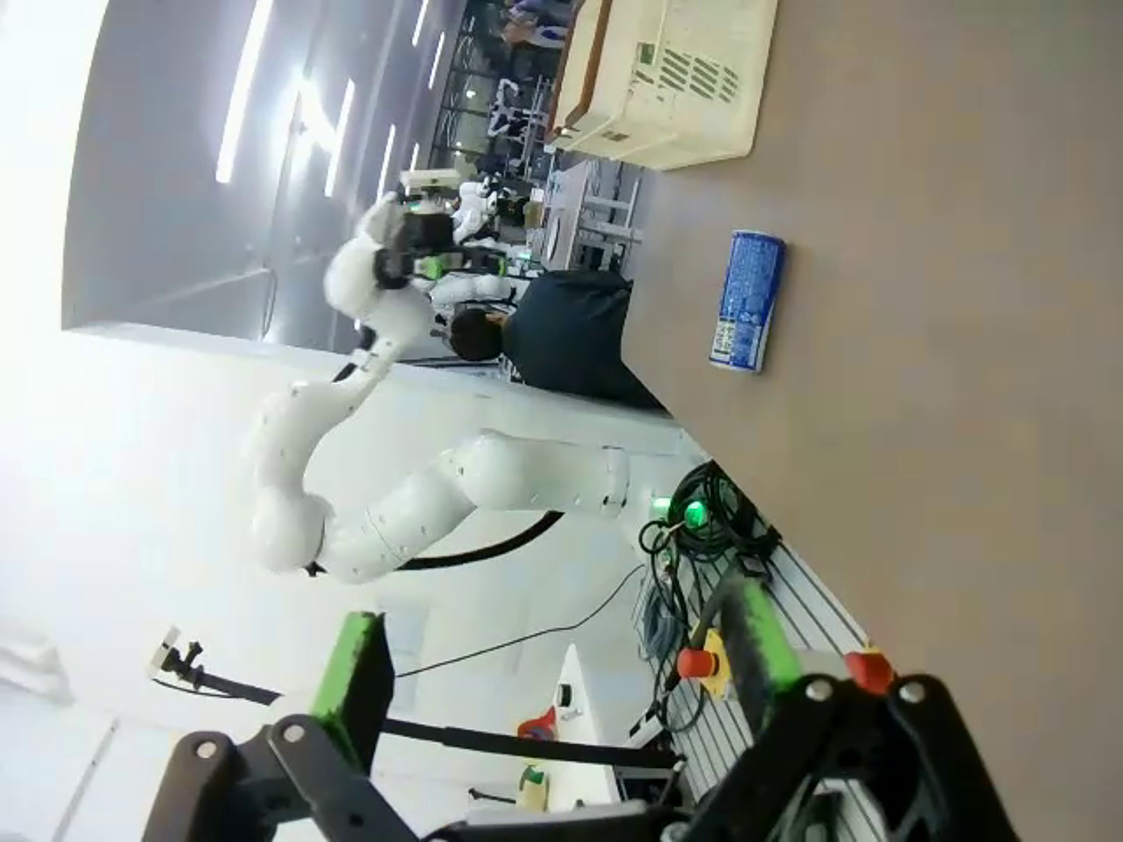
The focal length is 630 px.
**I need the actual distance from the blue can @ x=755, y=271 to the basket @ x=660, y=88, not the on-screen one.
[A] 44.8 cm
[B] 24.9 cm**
B

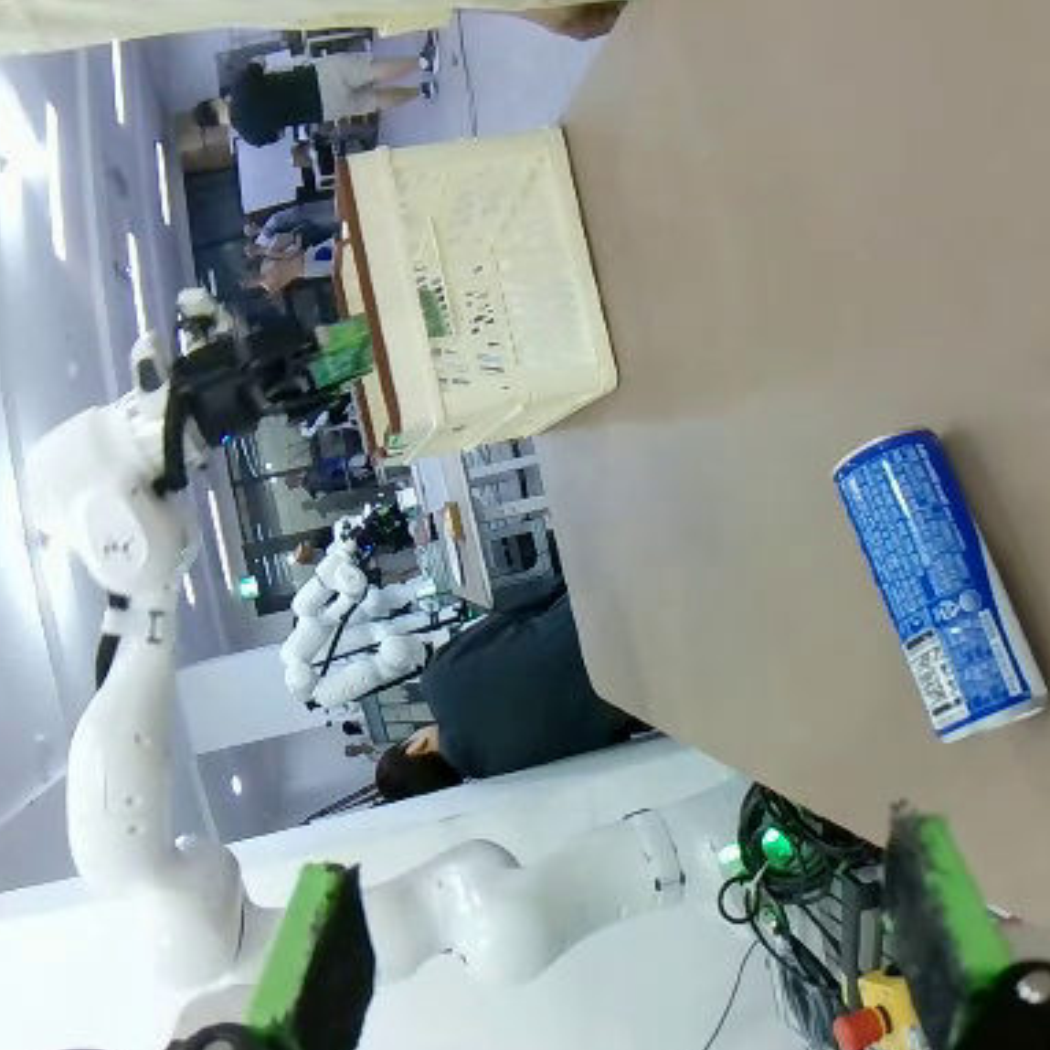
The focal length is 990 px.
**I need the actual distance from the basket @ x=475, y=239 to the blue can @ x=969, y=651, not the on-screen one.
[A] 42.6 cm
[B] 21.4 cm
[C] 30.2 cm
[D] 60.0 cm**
D

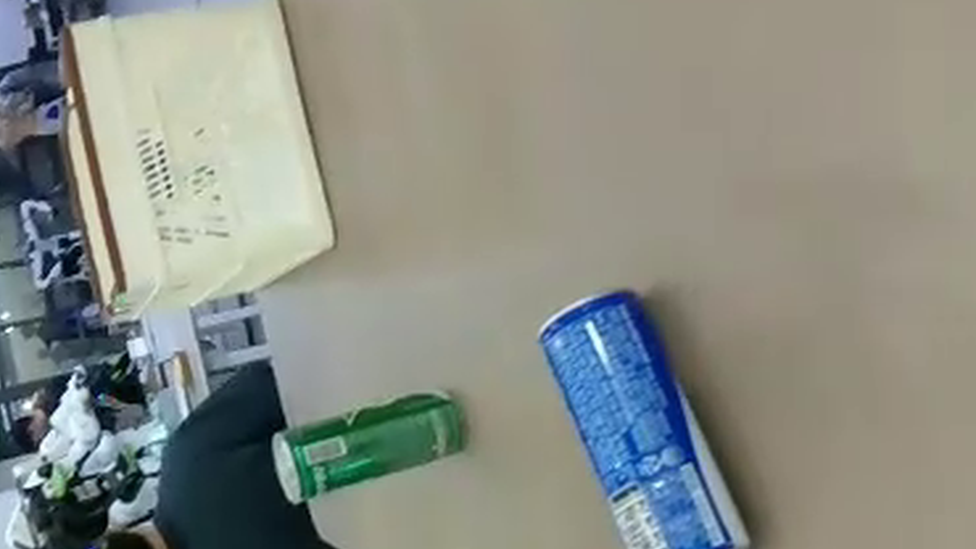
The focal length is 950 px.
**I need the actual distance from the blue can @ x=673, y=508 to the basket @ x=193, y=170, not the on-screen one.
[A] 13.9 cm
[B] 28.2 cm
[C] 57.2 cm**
C

